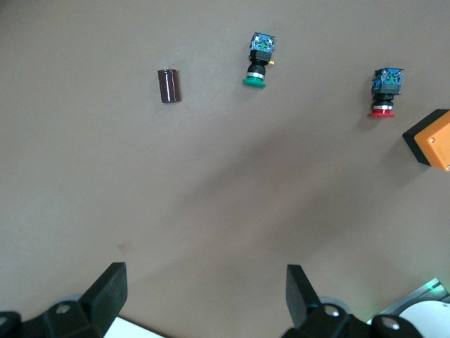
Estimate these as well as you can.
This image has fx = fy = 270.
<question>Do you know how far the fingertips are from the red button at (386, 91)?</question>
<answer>0.435 m.</answer>
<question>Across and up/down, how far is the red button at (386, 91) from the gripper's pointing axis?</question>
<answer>Right: 0.277 m; up: 0.155 m.</answer>
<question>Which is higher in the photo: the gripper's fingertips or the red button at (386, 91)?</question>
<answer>The red button at (386, 91).</answer>
